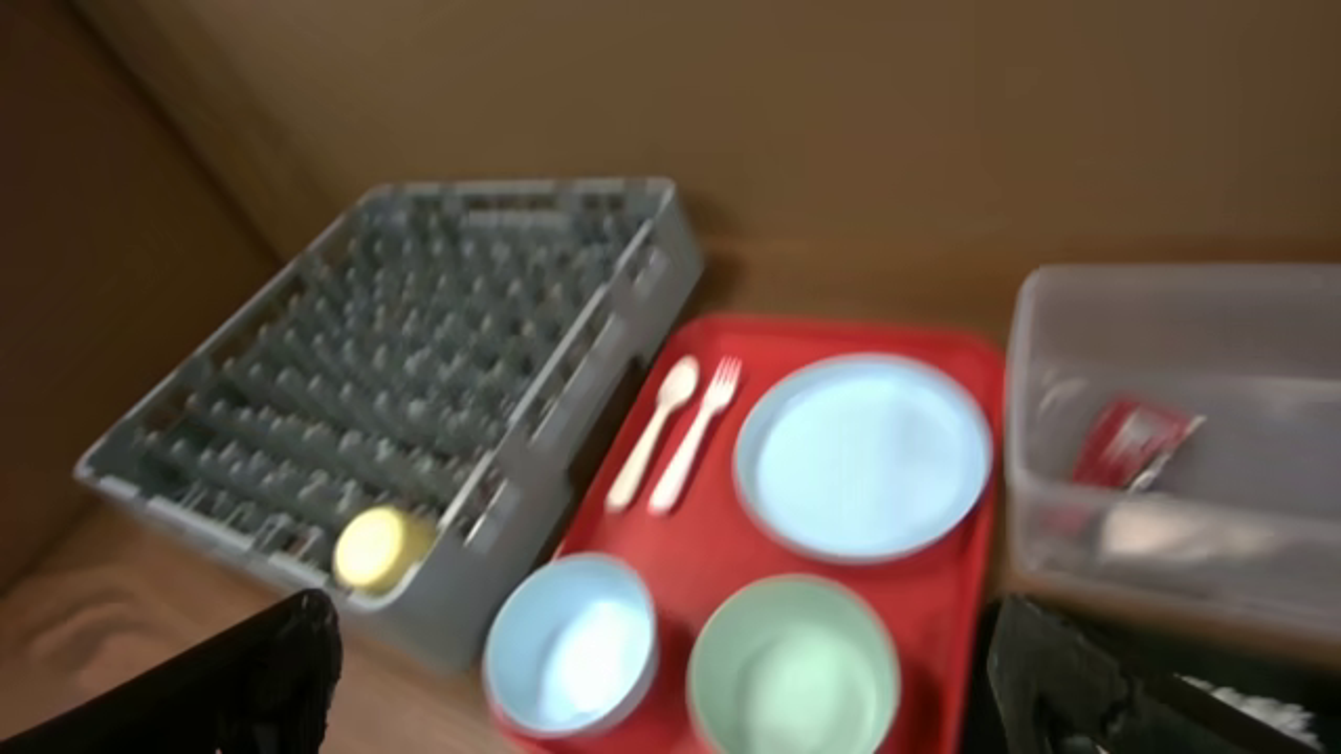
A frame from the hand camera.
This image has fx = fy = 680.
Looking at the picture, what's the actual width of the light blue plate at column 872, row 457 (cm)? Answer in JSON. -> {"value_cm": 18.5}
